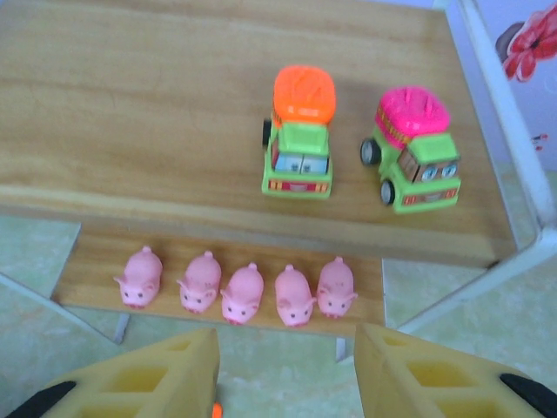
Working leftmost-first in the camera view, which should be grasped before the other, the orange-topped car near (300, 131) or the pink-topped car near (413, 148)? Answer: the orange-topped car
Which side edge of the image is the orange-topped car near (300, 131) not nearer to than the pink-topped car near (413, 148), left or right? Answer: right
